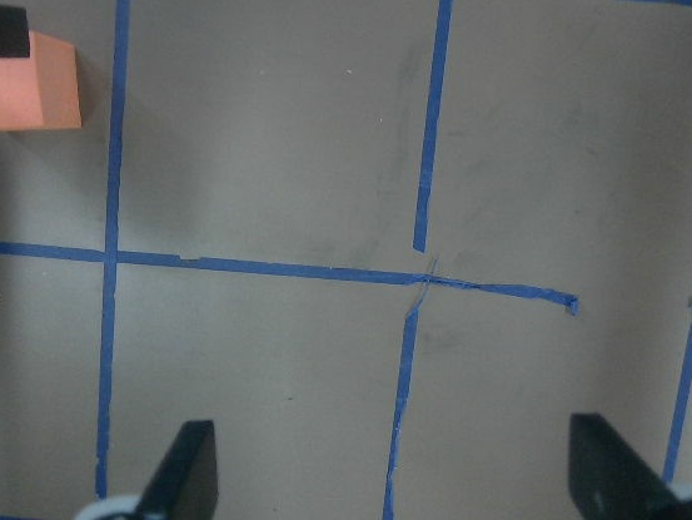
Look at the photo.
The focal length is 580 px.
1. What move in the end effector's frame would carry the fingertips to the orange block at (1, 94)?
9.5 in to the left, 4.6 in up, 9.2 in forward
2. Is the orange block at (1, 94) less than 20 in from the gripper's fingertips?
yep
